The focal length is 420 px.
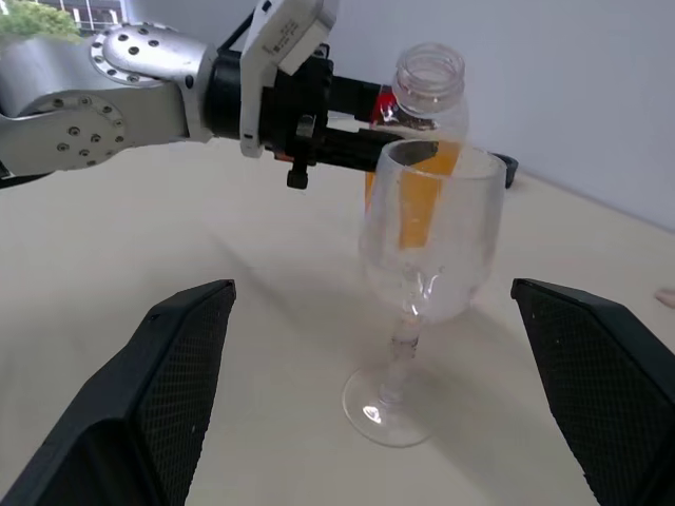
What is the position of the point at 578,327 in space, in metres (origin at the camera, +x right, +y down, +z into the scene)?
(0.047, 0.014, 0.077)

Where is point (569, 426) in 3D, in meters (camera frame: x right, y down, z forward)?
(0.046, 0.033, 0.079)

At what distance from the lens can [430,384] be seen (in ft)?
0.964

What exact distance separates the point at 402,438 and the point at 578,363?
0.205 metres

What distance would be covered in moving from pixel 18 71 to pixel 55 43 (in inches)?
1.08

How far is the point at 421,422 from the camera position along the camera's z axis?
0.268 metres

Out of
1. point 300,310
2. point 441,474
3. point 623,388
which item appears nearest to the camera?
point 623,388

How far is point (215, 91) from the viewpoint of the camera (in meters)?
0.256

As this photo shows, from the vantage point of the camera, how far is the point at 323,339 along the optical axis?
12.74 inches

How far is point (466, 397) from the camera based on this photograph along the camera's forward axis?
0.936 feet

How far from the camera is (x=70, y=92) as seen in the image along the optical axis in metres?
0.224

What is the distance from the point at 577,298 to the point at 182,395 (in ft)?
0.246

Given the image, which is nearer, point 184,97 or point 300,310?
point 184,97

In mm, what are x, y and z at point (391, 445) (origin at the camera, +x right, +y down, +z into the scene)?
(37, 118, 254)

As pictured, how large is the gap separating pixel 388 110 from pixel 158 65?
0.140 m

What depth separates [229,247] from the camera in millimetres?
427

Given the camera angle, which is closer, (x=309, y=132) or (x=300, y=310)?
(x=309, y=132)

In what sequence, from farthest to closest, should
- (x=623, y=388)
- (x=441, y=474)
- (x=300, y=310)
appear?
(x=300, y=310), (x=441, y=474), (x=623, y=388)

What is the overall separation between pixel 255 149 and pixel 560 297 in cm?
22.0

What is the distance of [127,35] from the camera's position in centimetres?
24.5

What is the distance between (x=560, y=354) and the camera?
83 millimetres

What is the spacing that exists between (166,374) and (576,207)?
0.674 metres

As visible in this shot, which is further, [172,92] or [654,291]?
[654,291]
